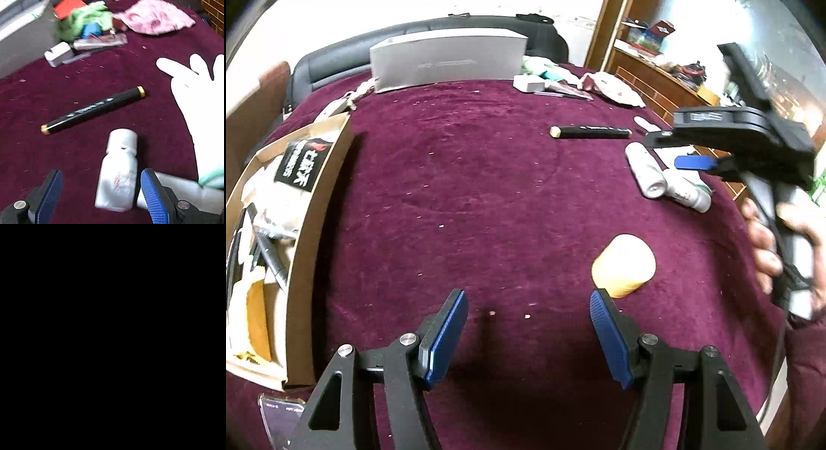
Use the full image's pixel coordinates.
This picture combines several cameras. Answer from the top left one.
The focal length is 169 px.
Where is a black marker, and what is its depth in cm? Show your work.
Location: (94, 110)
Endpoints: (41, 132), (145, 90)
Apparent size = √((145 - 41)² + (132 - 90)²) = 112 px
Physical size ≈ 15.3 cm
Depth = focal length × physical size / apparent size = 169 × 15.3 / 112 = 23.1 cm
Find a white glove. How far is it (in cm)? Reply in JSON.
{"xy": [209, 111], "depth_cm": 15.6}
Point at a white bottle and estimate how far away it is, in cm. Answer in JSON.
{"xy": [118, 174], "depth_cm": 15.0}
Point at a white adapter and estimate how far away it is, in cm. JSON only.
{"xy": [59, 52], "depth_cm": 29.8}
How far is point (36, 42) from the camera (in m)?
0.314
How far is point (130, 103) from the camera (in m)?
0.216
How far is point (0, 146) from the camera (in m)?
0.260
